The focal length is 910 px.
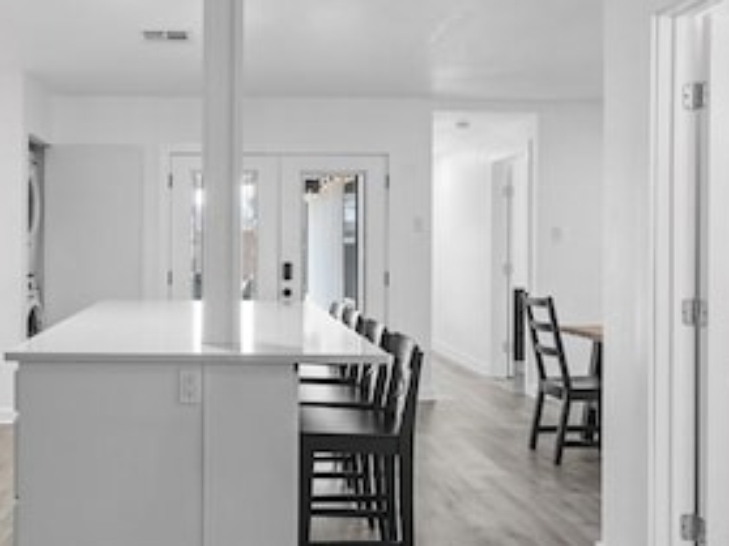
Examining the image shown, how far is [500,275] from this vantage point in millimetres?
8845

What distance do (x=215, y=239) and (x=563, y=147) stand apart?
5.28m

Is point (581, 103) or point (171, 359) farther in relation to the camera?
point (581, 103)

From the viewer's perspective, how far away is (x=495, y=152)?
364 inches

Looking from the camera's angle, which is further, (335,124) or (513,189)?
(513,189)

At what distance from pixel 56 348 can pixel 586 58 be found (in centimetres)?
423

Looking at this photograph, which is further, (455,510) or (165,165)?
(165,165)

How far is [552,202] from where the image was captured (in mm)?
7958

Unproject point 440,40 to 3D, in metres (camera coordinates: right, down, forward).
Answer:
(0.41, -1.32, 5.21)

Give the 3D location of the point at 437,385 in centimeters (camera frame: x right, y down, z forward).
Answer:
(59, 96, 800)

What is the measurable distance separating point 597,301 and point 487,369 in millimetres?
1253

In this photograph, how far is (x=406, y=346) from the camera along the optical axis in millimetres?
3185

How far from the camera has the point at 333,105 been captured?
23.2 ft

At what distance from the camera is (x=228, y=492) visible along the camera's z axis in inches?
114

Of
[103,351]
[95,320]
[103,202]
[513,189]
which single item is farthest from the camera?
[513,189]

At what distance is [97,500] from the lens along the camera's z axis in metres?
2.82

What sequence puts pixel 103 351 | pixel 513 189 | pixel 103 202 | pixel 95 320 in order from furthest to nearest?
pixel 513 189, pixel 103 202, pixel 95 320, pixel 103 351

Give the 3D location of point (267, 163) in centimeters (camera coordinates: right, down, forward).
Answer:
(-77, -86, 701)

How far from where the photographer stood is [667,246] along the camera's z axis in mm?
3232

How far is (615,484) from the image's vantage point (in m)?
3.55

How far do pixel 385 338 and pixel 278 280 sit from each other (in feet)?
11.9

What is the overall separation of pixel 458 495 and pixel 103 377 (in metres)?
2.38

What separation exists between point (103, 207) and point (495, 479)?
11.8 feet
